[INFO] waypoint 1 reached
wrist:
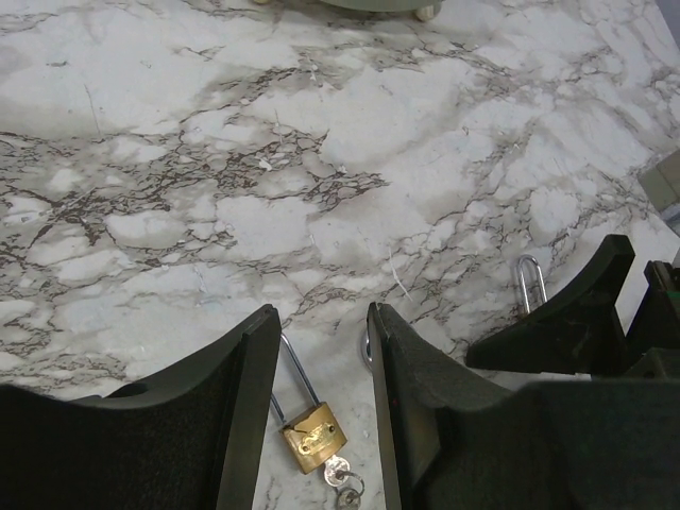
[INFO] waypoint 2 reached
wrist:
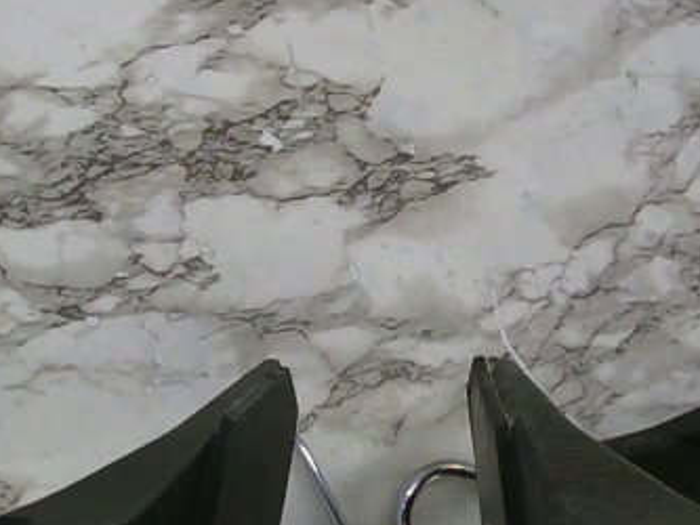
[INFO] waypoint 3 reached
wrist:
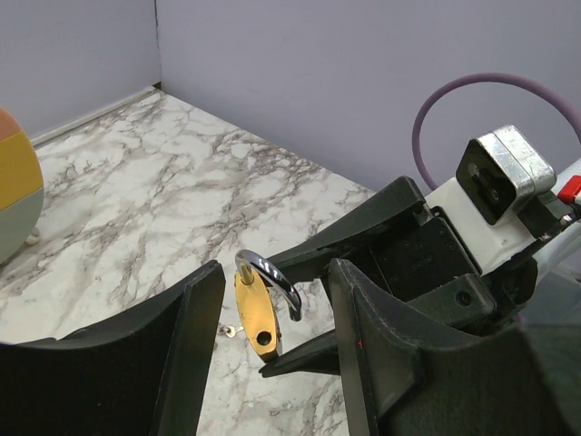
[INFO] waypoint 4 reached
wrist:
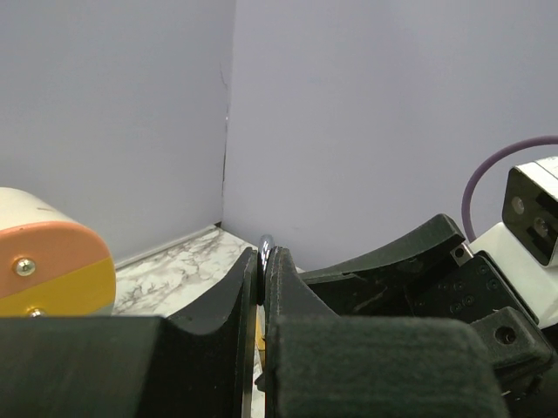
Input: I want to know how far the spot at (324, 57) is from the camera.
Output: Looking through the camera, the spot at (324, 57) is about 72.5cm away.
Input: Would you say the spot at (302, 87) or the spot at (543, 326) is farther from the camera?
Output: Comparing how far the spot at (302, 87) and the spot at (543, 326) are from the camera, the farther is the spot at (302, 87).
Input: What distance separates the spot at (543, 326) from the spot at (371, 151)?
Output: The 3D distance between the spot at (543, 326) and the spot at (371, 151) comes to 59.2cm.
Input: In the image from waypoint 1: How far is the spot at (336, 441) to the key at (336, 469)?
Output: distance from the spot at (336, 441) to the key at (336, 469) is roughly 1.7cm
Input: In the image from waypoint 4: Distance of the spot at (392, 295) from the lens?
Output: In camera coordinates, the spot at (392, 295) has a depth of 21.5cm.
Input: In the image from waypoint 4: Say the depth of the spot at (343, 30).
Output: The spot at (343, 30) has a depth from the camera of 68.7cm.
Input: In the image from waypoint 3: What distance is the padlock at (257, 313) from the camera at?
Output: By my estimate, the padlock at (257, 313) is 18.1cm from the camera.
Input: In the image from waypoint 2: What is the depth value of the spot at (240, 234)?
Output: The camera sees the spot at (240, 234) at a depth of 28.9cm.
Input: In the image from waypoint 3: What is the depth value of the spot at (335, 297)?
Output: The z-distance from the camera to the spot at (335, 297) is 13.2cm.
